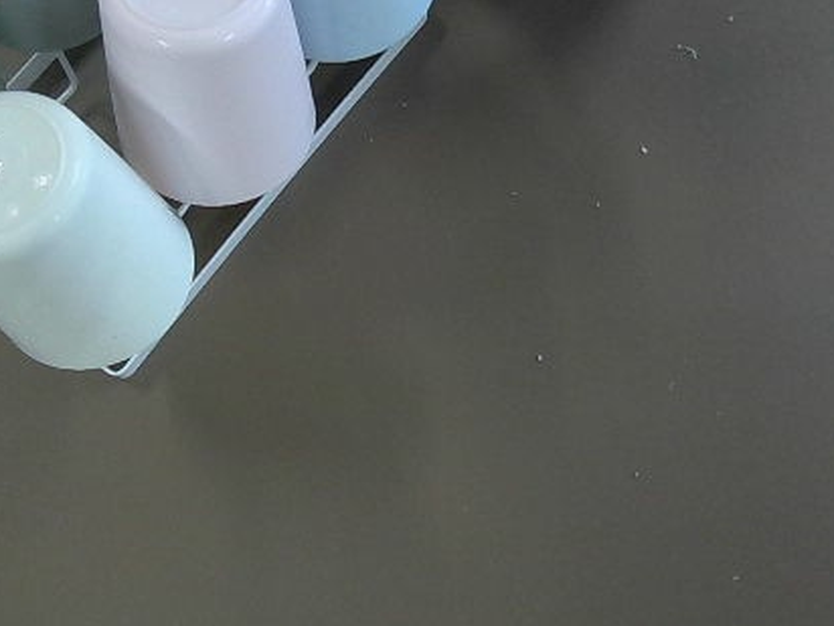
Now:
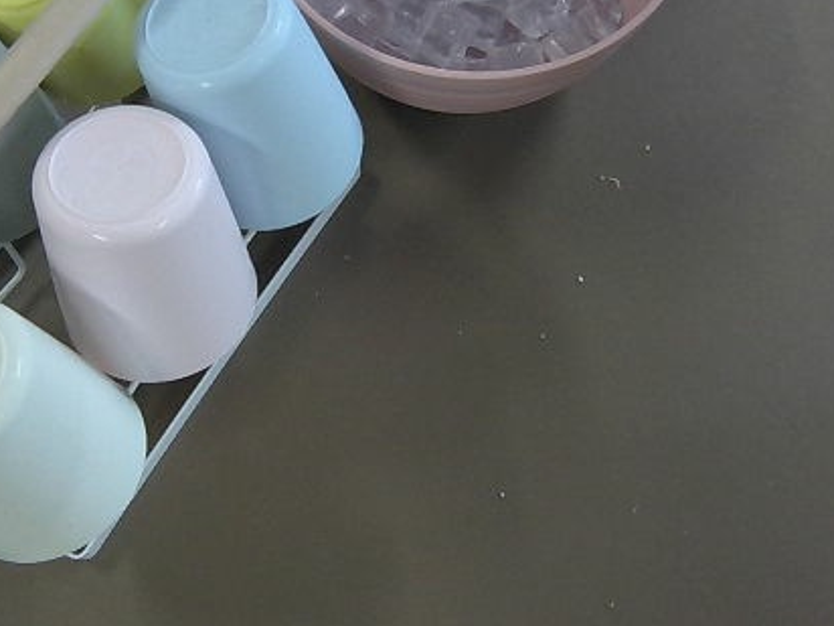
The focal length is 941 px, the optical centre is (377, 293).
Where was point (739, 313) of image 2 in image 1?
[803, 200]
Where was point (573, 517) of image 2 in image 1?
[606, 387]
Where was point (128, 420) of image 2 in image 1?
[177, 241]
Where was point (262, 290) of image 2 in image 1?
[319, 125]
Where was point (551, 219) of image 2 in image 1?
[620, 85]
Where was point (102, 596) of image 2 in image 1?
[135, 414]
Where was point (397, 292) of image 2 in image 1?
[453, 145]
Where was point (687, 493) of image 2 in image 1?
[723, 375]
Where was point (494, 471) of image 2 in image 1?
[532, 334]
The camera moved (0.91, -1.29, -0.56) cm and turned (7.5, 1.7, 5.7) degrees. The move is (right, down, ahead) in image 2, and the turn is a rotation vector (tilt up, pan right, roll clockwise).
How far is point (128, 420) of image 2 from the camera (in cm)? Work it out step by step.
Same point in image 1: (177, 241)
Lens distortion: small
With the camera's turn undone = (177, 241) rotated by (-7.5, -1.7, -5.7) degrees = (149, 386)
Shift in y = 386 - 420 = -34 px
Pixels from centre = 386 - 293 = 93 px
Depth = (focal length * move down - pixels from centre * move ahead) / shift = (941 * (-1.29) - 93 * (-0.56)) / (-34) = (-1213.89 - (-52.08)) / (-34) = -1161.81 / (-34) = 34.2 cm
